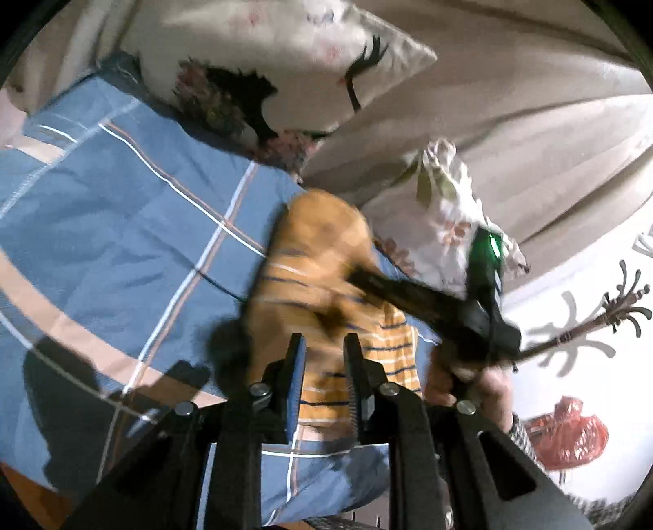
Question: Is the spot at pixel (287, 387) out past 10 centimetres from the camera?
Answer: No.

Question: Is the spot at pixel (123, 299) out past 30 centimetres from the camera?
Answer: No.

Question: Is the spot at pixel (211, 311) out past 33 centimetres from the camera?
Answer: No.

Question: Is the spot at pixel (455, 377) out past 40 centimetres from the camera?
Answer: No.

